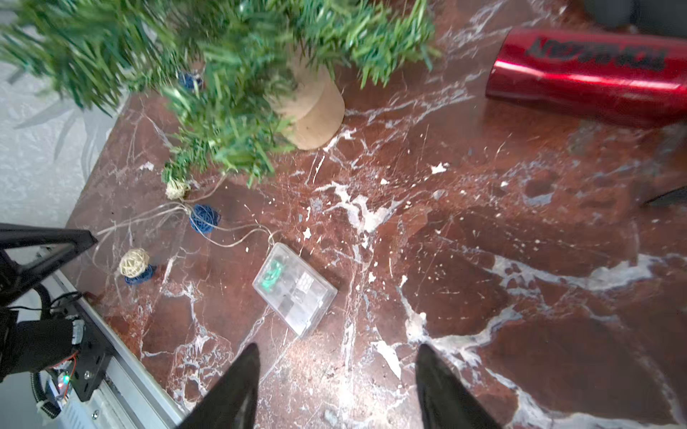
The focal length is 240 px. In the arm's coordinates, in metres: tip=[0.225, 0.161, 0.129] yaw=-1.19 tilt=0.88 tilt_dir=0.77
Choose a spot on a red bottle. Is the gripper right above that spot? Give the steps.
Red bottle: pixel (604, 76)
Spot straight below the gripper: (398, 328)
Gap right in the picture ≈ 0.149 m
Gap up in the picture ≈ 0.145 m
Picture right, in the arm's axes = (cos(yaw), sin(yaw)) = (cos(-1.19), sin(-1.19)) = (0.372, -0.928)
Picture up, in the arm's axes = (-sin(yaw), cos(yaw)) = (0.928, 0.372)
Move = gap right × picture right + gap up × picture up = 0.149 × (0.372, -0.928) + 0.145 × (0.928, 0.372) = (0.190, -0.084) m
Target = tip + move = (0.225, 0.161) + (0.190, -0.084) = (0.415, 0.077) m
Length of the move = √(0.190² + (-0.084)²) = 0.208 m
Lined up (within 0.02 m)? 0.208 ≥ 0.02, so no
